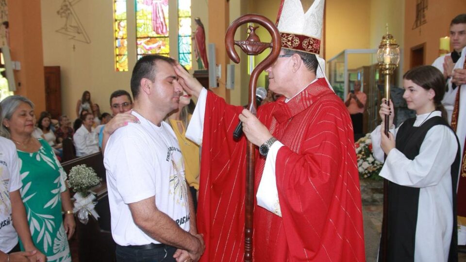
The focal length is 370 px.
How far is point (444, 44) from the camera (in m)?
3.52
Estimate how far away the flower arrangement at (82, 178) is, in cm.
285.5
